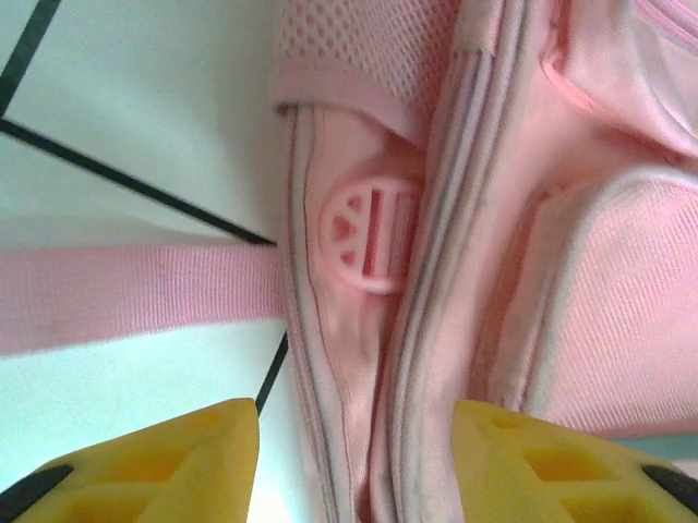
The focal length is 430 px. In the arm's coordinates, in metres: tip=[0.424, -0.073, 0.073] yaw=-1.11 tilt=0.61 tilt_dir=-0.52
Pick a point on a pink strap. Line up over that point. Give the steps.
Pink strap: pixel (63, 296)
Spot straight below the gripper: (259, 342)
Error right in the image ≈ -0.056 m
Error up in the image ≈ 0.021 m
Image right, in the arm's axes = (cos(yaw), sin(yaw)) = (cos(-1.11), sin(-1.11)) = (0.445, -0.896)
Image up, in the arm's axes = (-sin(yaw), cos(yaw)) = (0.896, 0.445)
Move = error right · image right + error up · image up = -0.056 · (0.445, -0.896) + 0.021 · (0.896, 0.445) = (-0.006, 0.060) m
Goal = tip + move = (0.424, -0.073) + (-0.006, 0.060) = (0.418, -0.013) m
Distance to move = √((-0.006)² + 0.060²) = 0.060 m
Lined up before the move (within 0.02 m)? 0.060 ≥ 0.02, so no
